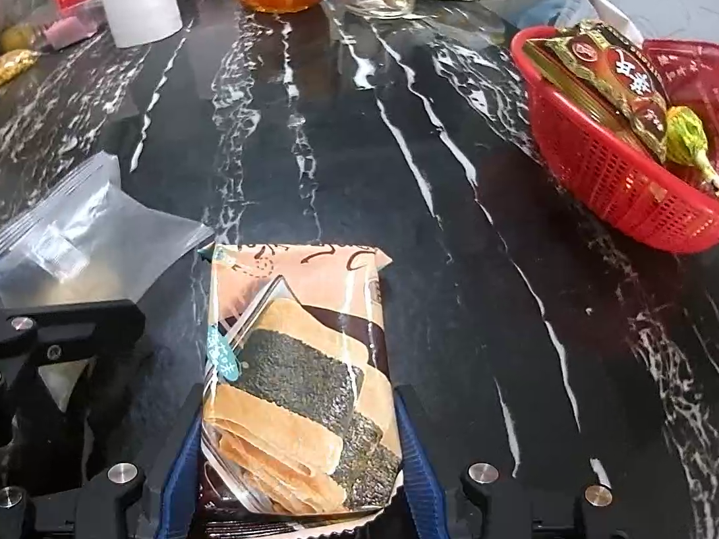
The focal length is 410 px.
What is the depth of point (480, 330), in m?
0.139
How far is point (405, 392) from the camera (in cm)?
10.6
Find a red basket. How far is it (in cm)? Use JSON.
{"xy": [628, 190], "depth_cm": 12.4}
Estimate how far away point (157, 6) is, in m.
0.309
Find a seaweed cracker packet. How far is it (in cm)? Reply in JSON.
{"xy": [298, 410], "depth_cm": 9.9}
